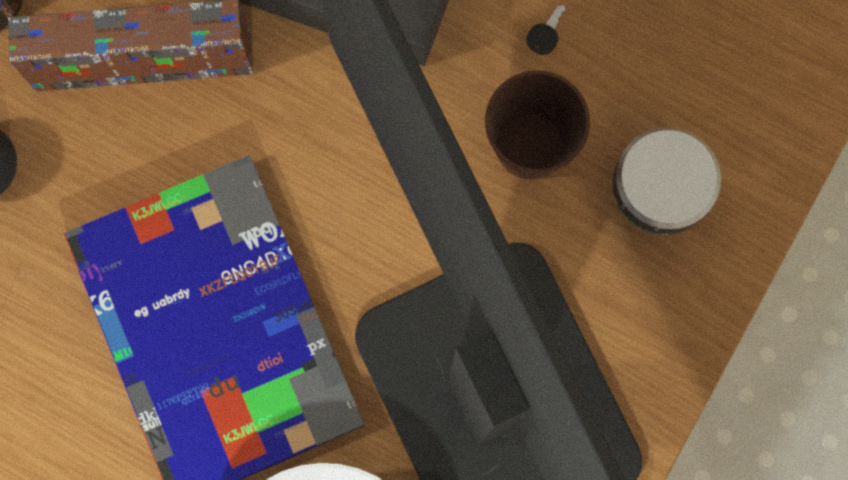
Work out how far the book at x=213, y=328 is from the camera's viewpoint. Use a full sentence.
From the lens, the book at x=213, y=328 is about 1.25 m away.
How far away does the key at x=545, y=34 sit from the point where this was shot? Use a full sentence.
The estimated depth of the key at x=545, y=34 from the camera is 1.32 m.
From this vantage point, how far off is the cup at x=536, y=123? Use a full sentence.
The distance from the camera to the cup at x=536, y=123 is 1.30 m.
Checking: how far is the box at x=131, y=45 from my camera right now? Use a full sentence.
Seen from the camera, the box at x=131, y=45 lies at a depth of 1.23 m.
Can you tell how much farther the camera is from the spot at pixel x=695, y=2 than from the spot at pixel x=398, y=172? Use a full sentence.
The depth of the spot at pixel x=695, y=2 exceeds that of the spot at pixel x=398, y=172 by 0.19 m.
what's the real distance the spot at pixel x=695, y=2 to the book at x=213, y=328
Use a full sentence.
The straight-line distance between the spot at pixel x=695, y=2 and the book at x=213, y=328 is 0.49 m.
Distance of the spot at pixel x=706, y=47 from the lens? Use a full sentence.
The distance between the lens and the spot at pixel x=706, y=47 is 1.32 m.
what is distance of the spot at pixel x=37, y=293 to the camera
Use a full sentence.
In camera coordinates, the spot at pixel x=37, y=293 has a depth of 1.28 m.
